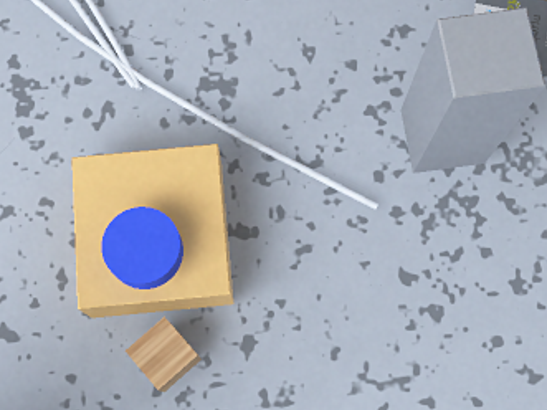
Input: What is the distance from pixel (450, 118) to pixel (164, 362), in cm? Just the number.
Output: 14.8
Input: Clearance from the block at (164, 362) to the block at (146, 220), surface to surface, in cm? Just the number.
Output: 0.5
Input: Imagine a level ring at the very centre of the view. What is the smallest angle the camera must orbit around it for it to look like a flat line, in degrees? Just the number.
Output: 75
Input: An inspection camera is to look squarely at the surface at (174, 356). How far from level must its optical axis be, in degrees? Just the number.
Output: 90
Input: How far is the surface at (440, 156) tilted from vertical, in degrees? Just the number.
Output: 0
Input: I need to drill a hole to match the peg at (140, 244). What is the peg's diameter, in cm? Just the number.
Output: 3.1
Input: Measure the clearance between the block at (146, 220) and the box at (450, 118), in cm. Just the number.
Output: 8.5
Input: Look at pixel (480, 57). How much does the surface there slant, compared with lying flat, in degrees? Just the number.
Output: 0
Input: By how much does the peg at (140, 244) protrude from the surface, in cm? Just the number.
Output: 1.4
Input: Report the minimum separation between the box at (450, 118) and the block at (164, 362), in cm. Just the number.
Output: 12.5
